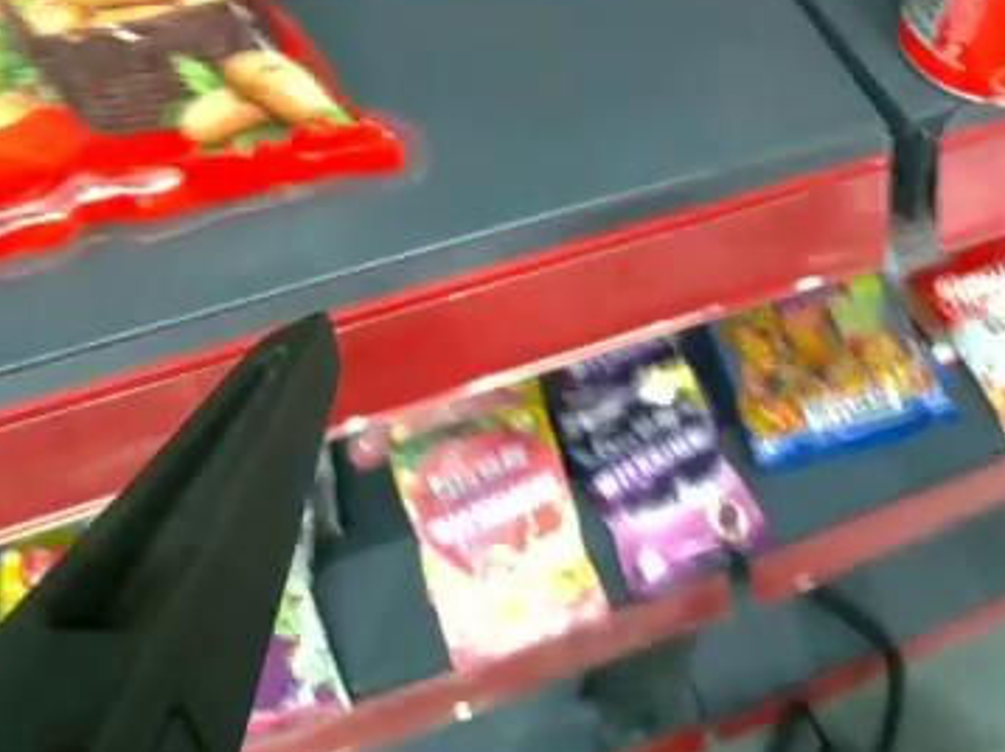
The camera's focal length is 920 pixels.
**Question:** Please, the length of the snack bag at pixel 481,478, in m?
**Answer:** 0.158

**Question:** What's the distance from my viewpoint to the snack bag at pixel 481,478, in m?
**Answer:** 0.637

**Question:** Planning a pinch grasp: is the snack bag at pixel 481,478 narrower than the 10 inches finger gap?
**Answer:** yes

